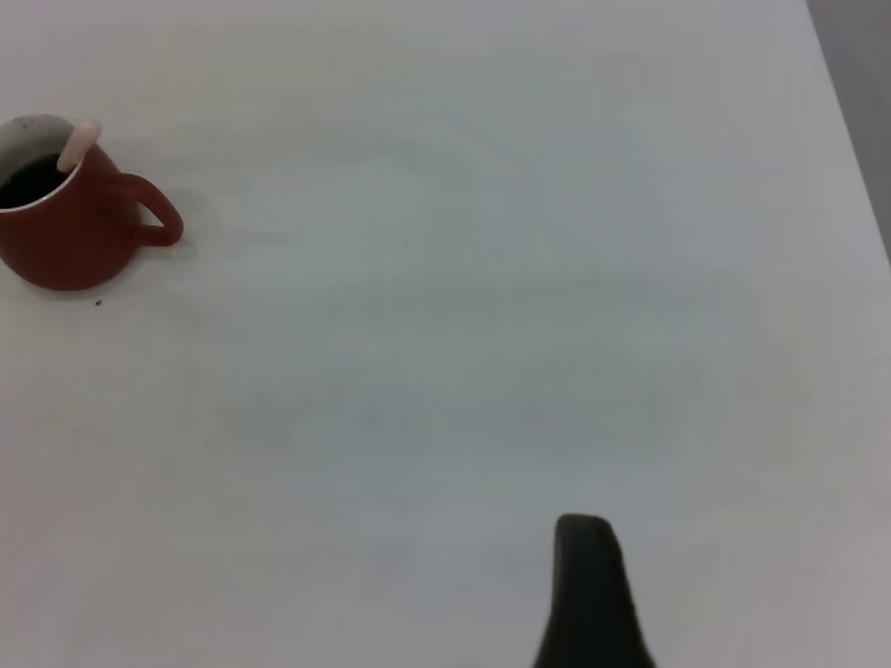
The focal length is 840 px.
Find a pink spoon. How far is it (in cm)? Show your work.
Pixel: (85, 135)
Edge pixels: (67, 172), (91, 121)
Size in the image = √((91 − 67)² + (172 − 121)²) = 56 px
Physical size ≈ 3.4 cm
Depth = focal length × physical size / size in the image = 840 × 3.4 / 56 = 51.0 cm
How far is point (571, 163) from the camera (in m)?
0.61
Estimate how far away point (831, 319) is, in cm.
53.7
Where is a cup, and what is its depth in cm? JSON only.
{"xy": [73, 237], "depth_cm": 52.9}
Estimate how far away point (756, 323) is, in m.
0.54
